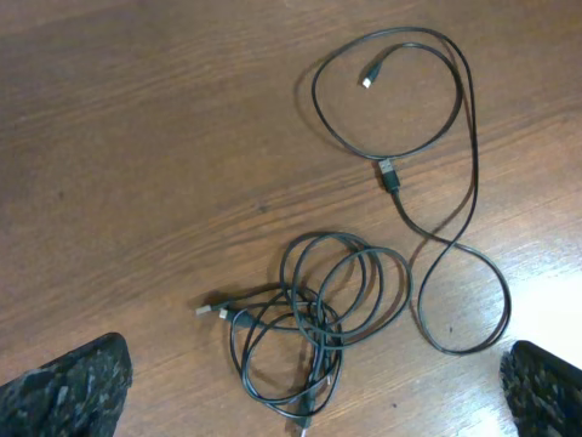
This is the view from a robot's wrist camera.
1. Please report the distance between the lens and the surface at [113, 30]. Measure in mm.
395mm
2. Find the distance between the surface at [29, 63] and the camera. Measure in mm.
386mm
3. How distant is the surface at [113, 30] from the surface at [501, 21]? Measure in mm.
407mm
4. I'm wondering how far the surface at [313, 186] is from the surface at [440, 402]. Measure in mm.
235mm
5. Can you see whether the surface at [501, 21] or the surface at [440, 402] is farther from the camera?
The surface at [501, 21]
